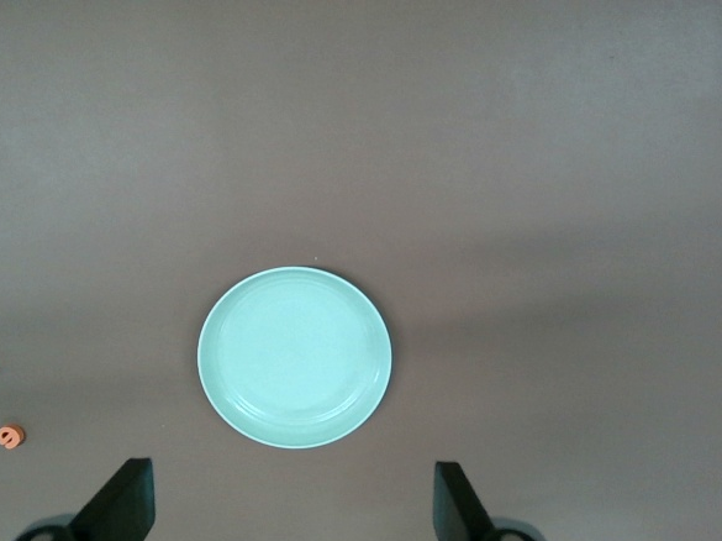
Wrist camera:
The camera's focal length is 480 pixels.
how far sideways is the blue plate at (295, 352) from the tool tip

left: 2.2 centimeters

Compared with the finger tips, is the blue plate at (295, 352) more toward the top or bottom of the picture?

top

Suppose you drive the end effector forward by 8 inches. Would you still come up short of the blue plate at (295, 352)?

yep

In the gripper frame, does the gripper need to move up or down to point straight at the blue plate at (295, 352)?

down

